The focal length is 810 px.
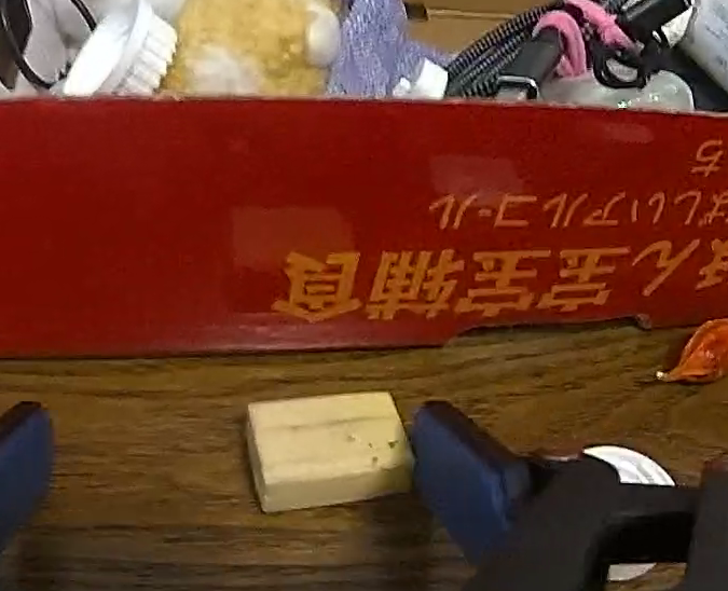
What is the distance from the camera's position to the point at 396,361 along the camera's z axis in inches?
7.72

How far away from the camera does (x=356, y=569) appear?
153 millimetres

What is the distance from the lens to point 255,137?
0.473 ft

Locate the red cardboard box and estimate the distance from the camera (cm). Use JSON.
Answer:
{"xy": [413, 230], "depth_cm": 16.9}

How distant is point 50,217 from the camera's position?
148 millimetres

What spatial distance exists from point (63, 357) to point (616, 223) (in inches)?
5.24

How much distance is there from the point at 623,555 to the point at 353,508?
0.076 meters

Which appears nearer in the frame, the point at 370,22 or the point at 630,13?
the point at 630,13

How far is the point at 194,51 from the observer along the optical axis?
0.222m

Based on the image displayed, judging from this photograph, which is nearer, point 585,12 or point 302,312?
point 302,312

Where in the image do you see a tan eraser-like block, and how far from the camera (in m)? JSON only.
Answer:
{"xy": [329, 451], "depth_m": 0.159}

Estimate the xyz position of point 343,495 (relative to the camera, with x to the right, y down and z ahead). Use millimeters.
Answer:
(-3, 40, 159)

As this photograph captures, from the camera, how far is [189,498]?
15.9 centimetres

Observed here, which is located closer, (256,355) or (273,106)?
(273,106)

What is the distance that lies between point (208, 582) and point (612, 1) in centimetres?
19.0

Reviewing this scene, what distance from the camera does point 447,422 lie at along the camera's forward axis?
5.44 inches

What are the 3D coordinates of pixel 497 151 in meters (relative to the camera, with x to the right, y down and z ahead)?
(0.027, -0.028, 0.159)

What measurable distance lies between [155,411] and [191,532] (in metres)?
0.033

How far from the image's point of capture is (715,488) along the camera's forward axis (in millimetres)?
95
